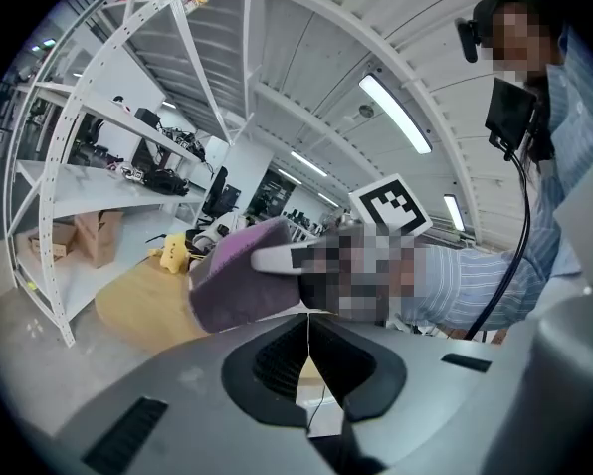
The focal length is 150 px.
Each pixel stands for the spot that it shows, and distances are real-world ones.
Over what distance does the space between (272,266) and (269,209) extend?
516.6 cm

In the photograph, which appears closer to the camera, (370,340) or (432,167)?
(370,340)

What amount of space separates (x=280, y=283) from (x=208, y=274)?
0.284ft

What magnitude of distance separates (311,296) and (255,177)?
19.243 feet

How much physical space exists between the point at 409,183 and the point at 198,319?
12.979ft

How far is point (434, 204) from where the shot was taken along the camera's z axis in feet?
9.028

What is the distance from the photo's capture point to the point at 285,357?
0.247 ft

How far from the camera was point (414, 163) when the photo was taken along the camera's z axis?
2164mm

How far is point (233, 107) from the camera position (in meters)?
1.549

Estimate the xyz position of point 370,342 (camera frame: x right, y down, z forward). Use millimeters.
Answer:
(36, 52, 60)

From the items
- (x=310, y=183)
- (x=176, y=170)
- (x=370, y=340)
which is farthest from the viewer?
(x=310, y=183)

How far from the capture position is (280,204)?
5125 millimetres

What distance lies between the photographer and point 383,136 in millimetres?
2078

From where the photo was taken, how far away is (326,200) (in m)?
5.094

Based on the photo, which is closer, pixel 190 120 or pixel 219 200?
pixel 190 120

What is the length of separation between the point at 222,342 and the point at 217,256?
0.132m

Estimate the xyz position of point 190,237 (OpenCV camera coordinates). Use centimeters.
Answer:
(-35.0, -0.1, 44.6)

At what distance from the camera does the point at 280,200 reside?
511.9 cm

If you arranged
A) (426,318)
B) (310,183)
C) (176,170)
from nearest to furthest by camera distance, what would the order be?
(426,318) → (176,170) → (310,183)

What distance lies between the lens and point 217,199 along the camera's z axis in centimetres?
237.1

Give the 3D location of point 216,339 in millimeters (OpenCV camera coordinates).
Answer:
(-44, 55, 68)

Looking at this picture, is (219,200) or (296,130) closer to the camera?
(219,200)

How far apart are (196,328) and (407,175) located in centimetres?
375.8
